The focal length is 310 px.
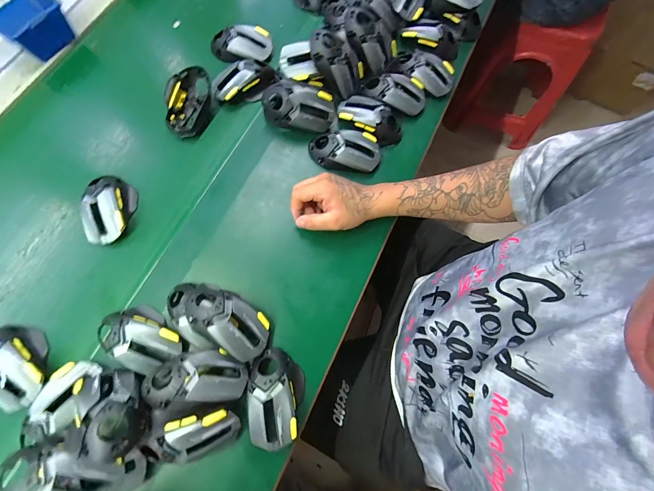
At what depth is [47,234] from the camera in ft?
1.56

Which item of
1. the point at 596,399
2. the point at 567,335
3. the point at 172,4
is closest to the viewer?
the point at 596,399

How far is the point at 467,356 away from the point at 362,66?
0.49m

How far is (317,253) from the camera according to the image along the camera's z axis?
0.49 meters

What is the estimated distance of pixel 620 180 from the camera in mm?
254

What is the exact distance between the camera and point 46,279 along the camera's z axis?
18.07 inches

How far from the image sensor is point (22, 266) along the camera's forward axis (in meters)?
0.46

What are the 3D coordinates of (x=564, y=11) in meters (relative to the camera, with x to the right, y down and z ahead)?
(0.648, -0.640, 0.845)

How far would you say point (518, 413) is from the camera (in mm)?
232

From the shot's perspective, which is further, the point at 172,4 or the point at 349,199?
the point at 172,4

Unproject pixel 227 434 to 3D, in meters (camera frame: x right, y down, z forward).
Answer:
(-0.123, 0.235, 0.384)

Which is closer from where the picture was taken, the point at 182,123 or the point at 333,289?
the point at 333,289

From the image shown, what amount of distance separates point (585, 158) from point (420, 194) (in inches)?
7.24

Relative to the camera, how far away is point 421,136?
0.56m

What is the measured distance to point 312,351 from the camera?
462mm

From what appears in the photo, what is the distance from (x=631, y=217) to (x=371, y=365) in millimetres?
441

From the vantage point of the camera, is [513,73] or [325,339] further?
[513,73]

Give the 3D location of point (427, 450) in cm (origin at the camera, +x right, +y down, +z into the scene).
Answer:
(14.2, 28.9, 43.6)

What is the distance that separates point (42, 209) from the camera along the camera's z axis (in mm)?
489

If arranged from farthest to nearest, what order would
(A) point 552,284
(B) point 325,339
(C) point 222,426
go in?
(B) point 325,339 > (C) point 222,426 > (A) point 552,284

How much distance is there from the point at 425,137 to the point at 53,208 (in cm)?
63.1

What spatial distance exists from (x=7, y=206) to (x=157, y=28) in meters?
0.75

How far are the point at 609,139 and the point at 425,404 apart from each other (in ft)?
1.17
